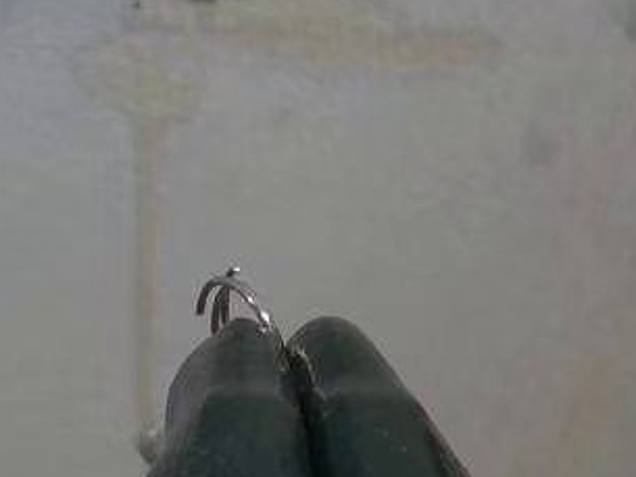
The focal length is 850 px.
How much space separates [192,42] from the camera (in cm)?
37.1

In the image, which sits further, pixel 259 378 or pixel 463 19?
pixel 463 19

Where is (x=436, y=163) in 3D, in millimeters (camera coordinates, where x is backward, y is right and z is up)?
(-400, 53, 34)

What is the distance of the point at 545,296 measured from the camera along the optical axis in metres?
0.430

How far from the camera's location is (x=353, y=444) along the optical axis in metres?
0.069

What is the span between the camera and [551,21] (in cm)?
37.9

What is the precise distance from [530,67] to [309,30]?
97 mm

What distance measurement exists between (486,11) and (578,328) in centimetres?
16.3

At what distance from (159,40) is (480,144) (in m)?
0.150

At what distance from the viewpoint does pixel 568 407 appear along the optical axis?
45.4 cm

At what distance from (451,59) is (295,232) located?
103 millimetres

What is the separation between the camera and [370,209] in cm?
40.7

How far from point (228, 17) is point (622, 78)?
0.171 meters

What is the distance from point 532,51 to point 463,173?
0.059m

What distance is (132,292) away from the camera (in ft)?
1.359

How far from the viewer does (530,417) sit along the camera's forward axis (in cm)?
45.5

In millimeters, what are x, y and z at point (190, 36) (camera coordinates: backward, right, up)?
(-369, -56, 87)

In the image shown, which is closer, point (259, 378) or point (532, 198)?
point (259, 378)

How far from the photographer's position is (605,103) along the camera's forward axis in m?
0.395

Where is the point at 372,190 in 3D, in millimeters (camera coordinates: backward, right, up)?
(-403, 24, 22)
